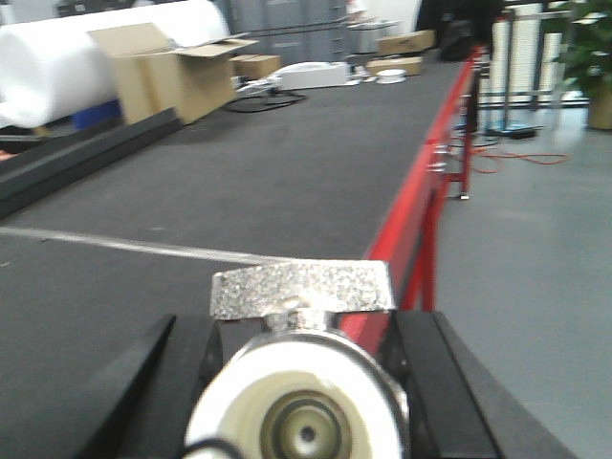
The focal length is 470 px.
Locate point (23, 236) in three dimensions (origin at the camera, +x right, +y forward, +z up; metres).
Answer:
(-0.584, 1.026, -0.059)

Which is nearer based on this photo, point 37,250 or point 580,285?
point 37,250

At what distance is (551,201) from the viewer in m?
2.466

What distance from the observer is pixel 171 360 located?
9.7cm

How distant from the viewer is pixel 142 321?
683mm

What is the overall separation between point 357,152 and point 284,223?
0.412 meters

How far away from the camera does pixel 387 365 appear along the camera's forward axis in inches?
4.33

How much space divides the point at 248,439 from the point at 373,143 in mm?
1241

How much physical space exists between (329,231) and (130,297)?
35.4cm

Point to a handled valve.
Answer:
(303, 412)

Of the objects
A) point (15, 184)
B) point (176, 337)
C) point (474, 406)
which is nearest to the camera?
point (474, 406)

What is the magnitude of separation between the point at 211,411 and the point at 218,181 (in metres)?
1.113

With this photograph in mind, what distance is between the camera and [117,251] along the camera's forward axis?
89.7 cm

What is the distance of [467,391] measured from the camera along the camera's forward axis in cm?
8.5

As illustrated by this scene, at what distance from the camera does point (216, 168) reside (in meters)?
1.270

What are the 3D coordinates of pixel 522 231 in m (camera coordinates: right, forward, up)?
(1.067, 2.241, -0.107)

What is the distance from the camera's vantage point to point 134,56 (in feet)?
5.163

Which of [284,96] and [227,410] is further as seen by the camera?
[284,96]
